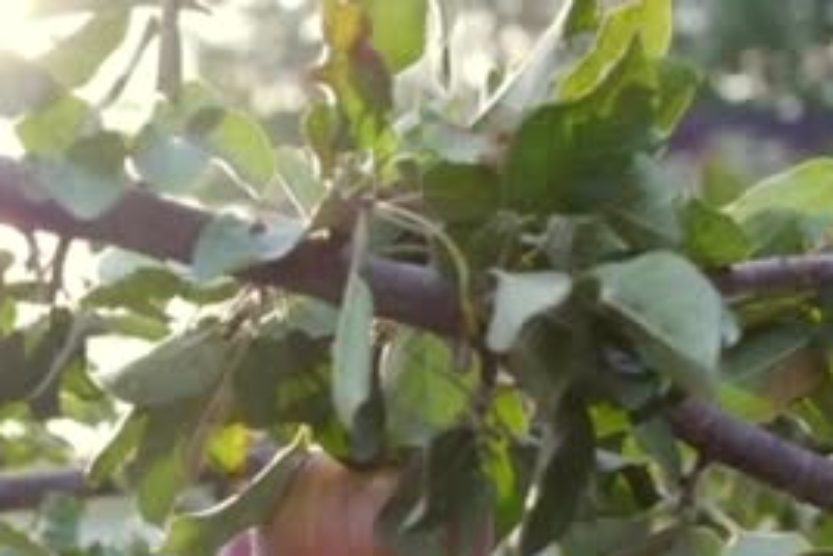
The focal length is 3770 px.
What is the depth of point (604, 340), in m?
1.159
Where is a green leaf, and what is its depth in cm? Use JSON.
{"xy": [355, 343], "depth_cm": 111.3}
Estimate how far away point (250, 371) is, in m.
1.233
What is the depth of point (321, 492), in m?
1.309
